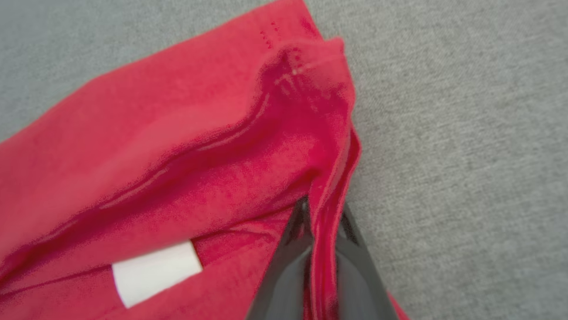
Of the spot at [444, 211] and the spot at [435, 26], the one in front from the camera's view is the spot at [444, 211].
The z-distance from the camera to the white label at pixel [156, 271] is 0.094 m.
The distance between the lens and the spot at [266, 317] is 0.059 m.
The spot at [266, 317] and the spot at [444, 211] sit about 0.061 m from each other.
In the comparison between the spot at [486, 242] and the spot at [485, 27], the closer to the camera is the spot at [486, 242].
